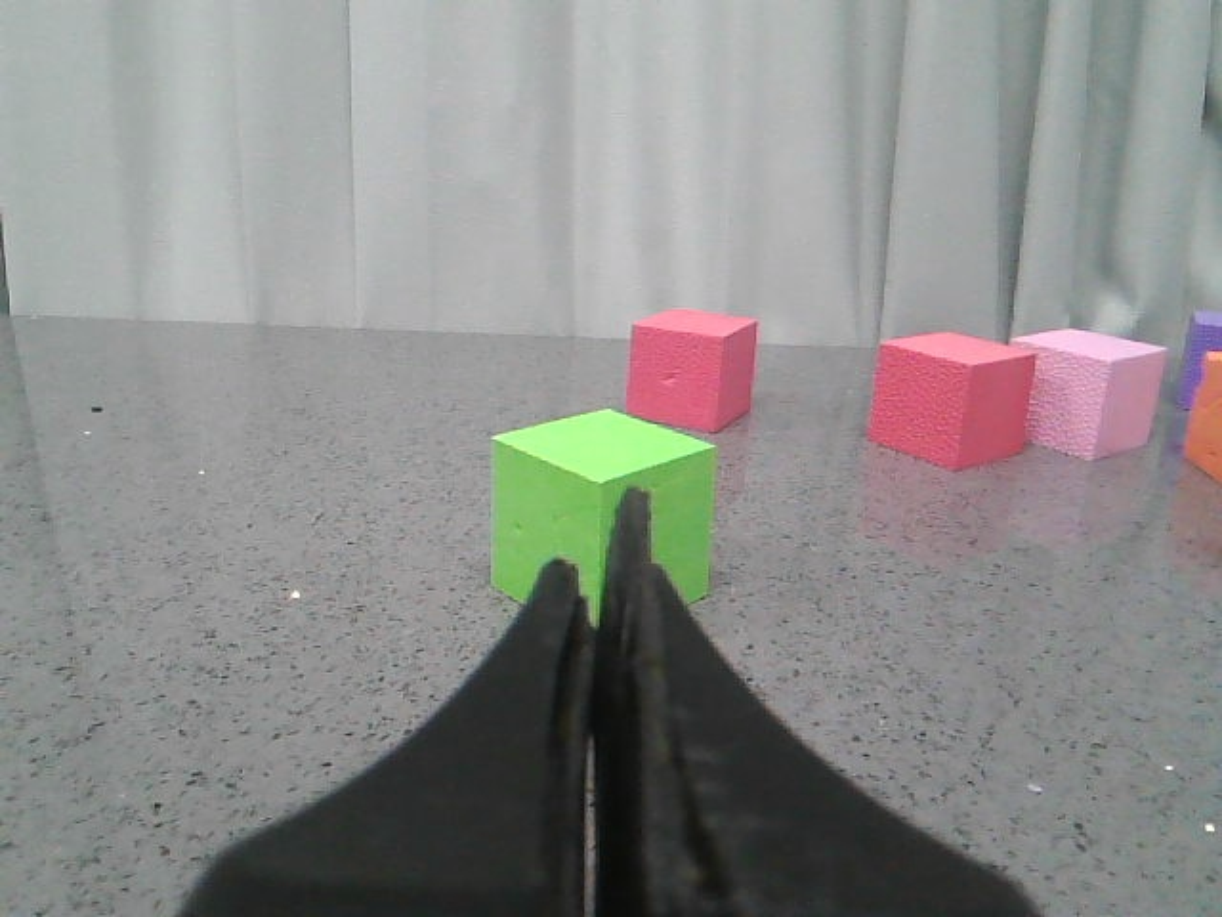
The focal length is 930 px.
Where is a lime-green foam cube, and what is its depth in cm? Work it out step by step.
Location: (562, 472)
Endpoints: (494, 513), (711, 517)
Apparent size = √((711 - 494)² + (517 - 513)²) = 217 px
Real size ≈ 8.1 cm
Distance from the camera = focal length × real size / apparent size = 930 × 8.1 / 217 = 34.7 cm
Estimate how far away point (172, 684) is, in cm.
29.6
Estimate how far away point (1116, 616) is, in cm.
35.9
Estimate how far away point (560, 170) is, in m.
0.760
